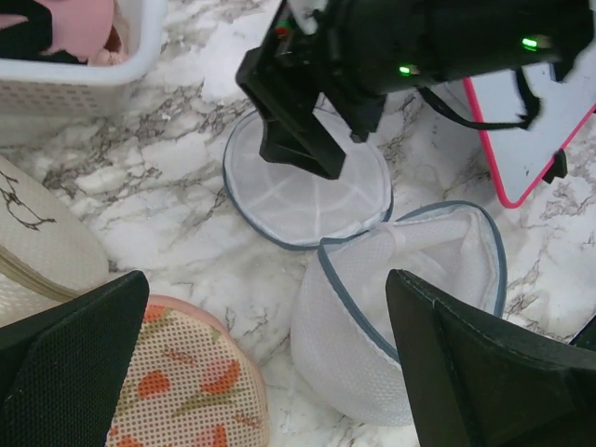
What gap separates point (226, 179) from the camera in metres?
0.36

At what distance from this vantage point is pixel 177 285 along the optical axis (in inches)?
12.90

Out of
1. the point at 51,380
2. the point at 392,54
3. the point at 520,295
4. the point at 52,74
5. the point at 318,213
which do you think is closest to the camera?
the point at 51,380

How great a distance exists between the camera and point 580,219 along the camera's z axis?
18.86 inches

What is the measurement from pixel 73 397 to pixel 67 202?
27.5 centimetres

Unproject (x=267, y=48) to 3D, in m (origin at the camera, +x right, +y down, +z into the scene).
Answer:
(-0.016, -0.092, 0.212)

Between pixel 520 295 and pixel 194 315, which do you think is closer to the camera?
pixel 194 315

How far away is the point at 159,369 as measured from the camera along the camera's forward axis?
0.27m

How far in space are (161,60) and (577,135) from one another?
1.679ft

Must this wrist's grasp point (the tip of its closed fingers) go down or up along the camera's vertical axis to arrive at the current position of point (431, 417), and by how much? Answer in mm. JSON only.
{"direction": "down", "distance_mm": 31}

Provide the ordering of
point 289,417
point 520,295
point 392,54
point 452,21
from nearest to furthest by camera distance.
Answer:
point 452,21
point 392,54
point 289,417
point 520,295

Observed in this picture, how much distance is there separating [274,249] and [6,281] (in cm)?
21.0

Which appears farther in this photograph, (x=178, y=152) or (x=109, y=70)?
(x=178, y=152)

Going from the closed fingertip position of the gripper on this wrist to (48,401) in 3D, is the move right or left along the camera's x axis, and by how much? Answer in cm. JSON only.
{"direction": "left", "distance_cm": 4.2}

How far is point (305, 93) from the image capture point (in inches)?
9.38

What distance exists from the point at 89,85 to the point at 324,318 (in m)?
0.21

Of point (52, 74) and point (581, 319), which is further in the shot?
point (581, 319)

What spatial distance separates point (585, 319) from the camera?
1.423ft

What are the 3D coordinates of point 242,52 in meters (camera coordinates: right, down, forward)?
(-0.058, -0.178, 0.420)

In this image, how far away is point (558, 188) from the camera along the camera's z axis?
48.5cm

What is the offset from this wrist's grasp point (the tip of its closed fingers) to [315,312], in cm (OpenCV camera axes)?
(2.3, 3.8, 11.6)

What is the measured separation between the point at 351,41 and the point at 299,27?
29 millimetres

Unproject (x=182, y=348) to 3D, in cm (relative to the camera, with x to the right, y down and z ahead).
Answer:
(-7.9, 8.5, 27.0)

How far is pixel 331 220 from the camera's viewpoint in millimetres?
356

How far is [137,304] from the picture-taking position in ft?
0.44

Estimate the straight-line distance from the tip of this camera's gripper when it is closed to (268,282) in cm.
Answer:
20.5

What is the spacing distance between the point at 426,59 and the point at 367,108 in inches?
2.29
